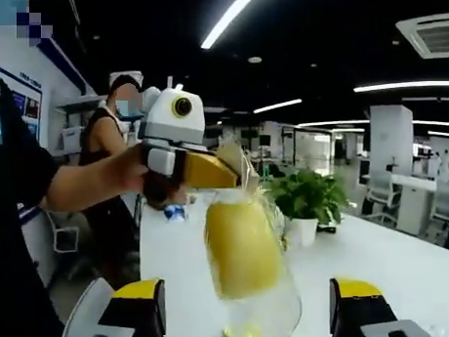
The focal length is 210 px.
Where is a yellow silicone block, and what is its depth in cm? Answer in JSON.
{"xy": [246, 258], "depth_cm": 12.4}
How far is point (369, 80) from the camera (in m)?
3.236
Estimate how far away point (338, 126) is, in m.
5.209
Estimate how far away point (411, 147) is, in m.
4.130
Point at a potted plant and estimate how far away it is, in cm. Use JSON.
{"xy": [310, 198], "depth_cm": 75.5}
